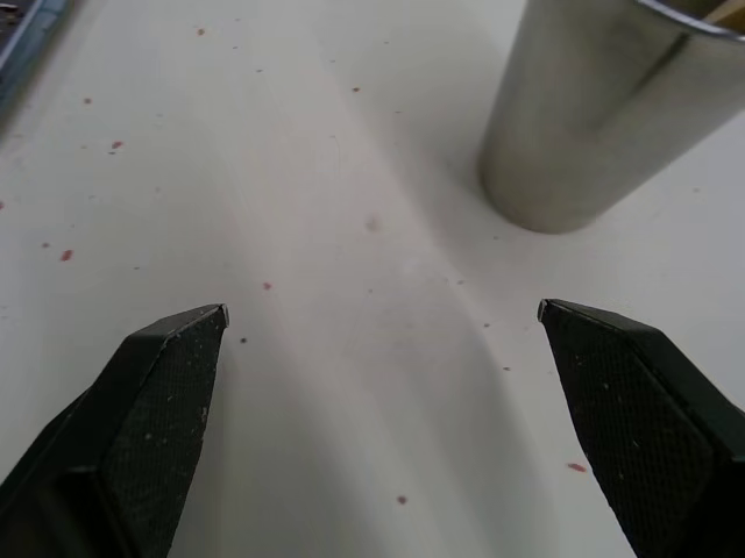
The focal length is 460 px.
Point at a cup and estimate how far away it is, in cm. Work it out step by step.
Location: (593, 127)
Edge pixels: (490, 116), (733, 116)
Apparent span = 733 - 490 = 243 px
Real span ≈ 5.9 cm
Distance = focal length * real span / apparent span = 460 * 5.9 / 243 = 11.2 cm
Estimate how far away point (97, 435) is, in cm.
5.7
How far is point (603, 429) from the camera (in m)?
0.077
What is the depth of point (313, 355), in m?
0.128
